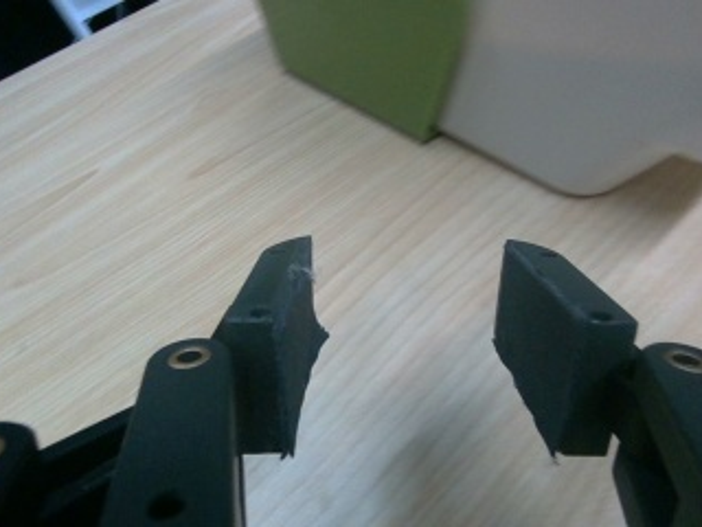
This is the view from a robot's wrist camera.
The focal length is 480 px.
Question: Which one's nearer, the matt green lid @ [371, 55] or pixel [356, 479]?
Answer: pixel [356, 479]

Question: Which one's nearer, pixel [295, 86] or pixel [527, 218]?
Answer: pixel [527, 218]

Question: Which one's nearer, pixel [385, 93] or pixel [95, 479]?
Answer: pixel [95, 479]

Question: Which one's nearer, pixel [53, 209] or pixel [242, 268]?
Answer: pixel [242, 268]

